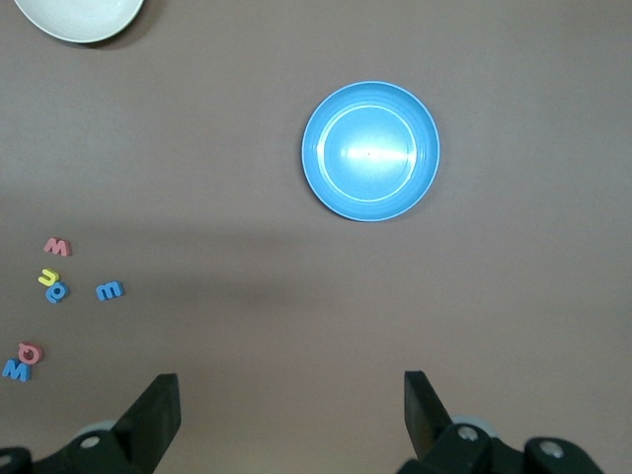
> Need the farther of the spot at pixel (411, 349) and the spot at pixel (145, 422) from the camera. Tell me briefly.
The spot at pixel (411, 349) is more distant.
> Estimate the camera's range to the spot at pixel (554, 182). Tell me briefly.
Close to 57.0 cm.
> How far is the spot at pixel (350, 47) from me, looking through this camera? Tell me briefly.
It's about 55.0 cm away.
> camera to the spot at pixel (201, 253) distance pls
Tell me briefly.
59.1 cm.
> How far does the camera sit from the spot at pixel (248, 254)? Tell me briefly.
I'd estimate 59.0 cm.
